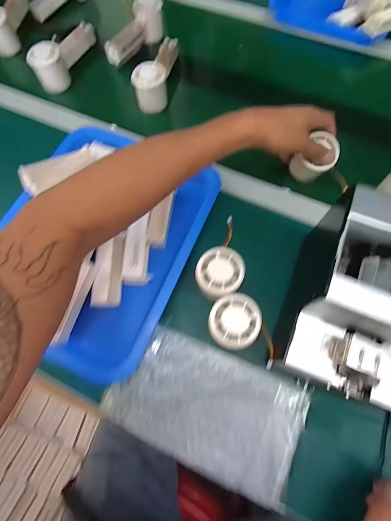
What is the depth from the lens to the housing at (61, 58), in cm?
53.1
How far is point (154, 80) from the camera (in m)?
0.483
